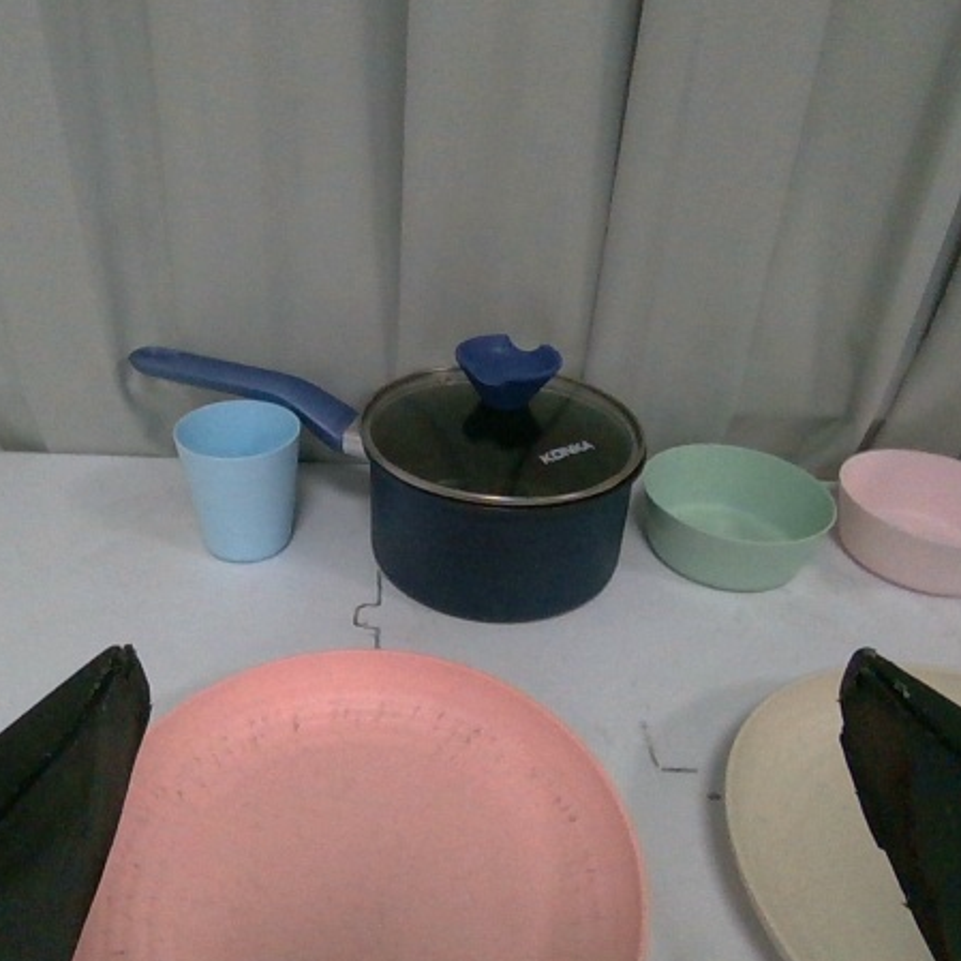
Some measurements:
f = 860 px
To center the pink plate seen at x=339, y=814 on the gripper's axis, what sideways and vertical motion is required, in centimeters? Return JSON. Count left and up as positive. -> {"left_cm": 3.5, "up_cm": -25.6}
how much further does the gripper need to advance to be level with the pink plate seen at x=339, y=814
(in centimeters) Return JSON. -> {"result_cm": 18.0}
